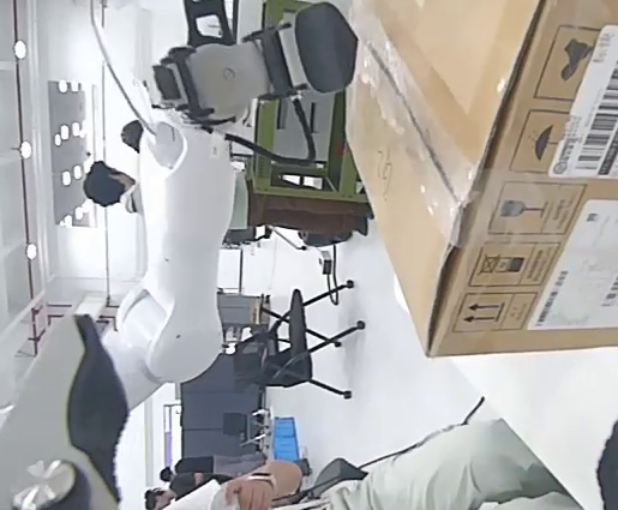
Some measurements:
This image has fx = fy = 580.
Input: Compute the depth of pixel (x=11, y=5) in camera coordinates. (Unit: feet)
Output: 22.1
Input: Compute the depth of the box at (x=466, y=36) in camera coordinates. (Unit: feet)
Output: 0.9
Input: Compute the depth of pixel (x=515, y=225) in camera coordinates. (Unit: feet)
Output: 1.0
Input: Compute the depth of pixel (x=436, y=389) in camera coordinates. (Unit: feet)
Output: 7.2
Input: Compute the depth of pixel (x=43, y=49) in camera coordinates. (Unit: feet)
Output: 22.3
Input: Compute the depth of pixel (x=409, y=485) in camera coordinates. (Unit: feet)
Output: 3.4
Input: How far away does pixel (x=382, y=363) sit from the point where this was shot (feet)?
Output: 9.5
Input: depth of pixel (x=363, y=381)
(Unit: feet)
Output: 10.6
